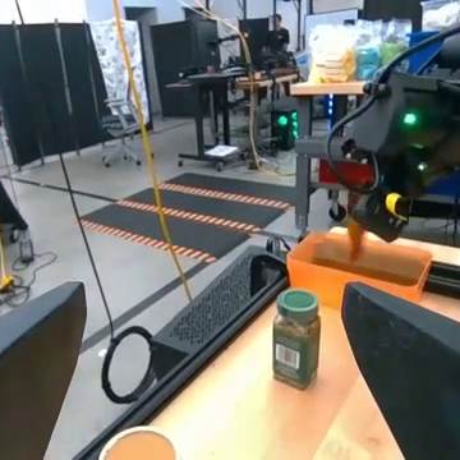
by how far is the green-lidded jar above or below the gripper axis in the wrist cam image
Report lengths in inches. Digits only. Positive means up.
-7.4
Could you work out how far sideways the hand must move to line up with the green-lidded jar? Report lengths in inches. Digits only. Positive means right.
4.7
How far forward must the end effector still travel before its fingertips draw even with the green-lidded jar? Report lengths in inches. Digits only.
11.5
